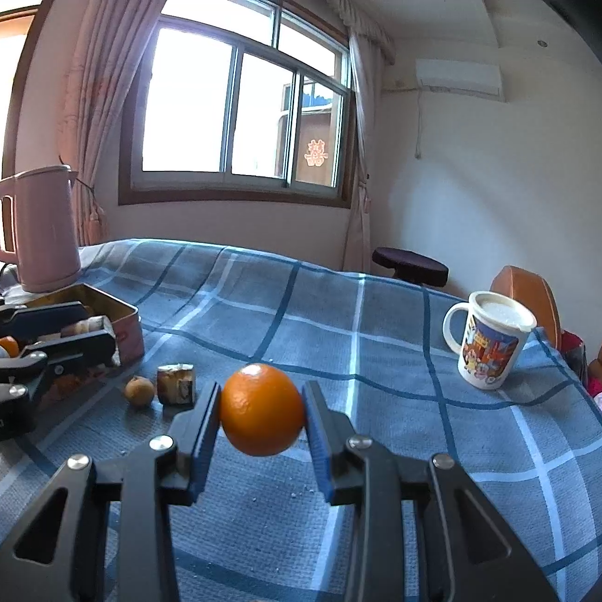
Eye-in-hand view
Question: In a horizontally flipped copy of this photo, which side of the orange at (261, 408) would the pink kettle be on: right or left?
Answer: right

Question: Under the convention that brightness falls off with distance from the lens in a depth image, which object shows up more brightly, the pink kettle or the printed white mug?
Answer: the printed white mug

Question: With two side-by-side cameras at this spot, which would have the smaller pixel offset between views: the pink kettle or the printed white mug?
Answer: the pink kettle

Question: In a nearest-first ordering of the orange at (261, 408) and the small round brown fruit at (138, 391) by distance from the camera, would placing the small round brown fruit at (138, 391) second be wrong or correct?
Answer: correct

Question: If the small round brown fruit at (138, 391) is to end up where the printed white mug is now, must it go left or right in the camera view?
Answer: right

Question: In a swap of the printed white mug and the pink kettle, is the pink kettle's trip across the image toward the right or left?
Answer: right

